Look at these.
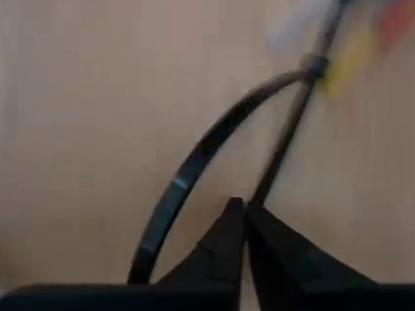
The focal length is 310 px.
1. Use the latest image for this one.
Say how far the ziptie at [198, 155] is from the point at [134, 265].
3.9 cm
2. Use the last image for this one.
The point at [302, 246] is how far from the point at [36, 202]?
7.5 cm
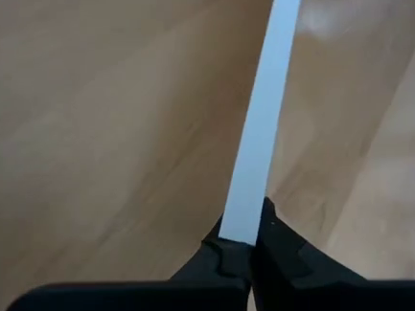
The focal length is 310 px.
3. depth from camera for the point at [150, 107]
11.1 cm
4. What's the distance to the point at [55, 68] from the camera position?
9.5 cm
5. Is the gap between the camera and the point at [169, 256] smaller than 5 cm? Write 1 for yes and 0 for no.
0
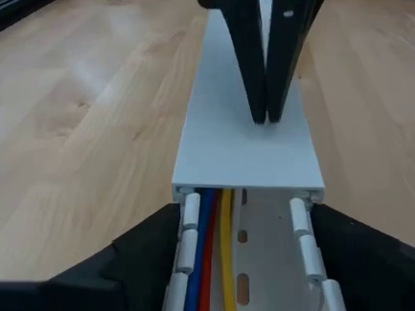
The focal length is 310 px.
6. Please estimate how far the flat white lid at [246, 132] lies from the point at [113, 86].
16.7 cm
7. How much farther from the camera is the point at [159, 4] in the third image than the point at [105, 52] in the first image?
31.4 cm
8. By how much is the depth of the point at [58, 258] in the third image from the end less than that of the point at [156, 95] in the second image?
2.2 cm
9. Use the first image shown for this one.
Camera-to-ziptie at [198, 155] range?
9.9 cm
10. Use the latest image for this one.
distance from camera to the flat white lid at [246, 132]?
11.8 cm
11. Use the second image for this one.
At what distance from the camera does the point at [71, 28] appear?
10.0 cm
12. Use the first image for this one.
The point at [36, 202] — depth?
9.1 cm
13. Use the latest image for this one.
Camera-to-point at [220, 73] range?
15.8 cm
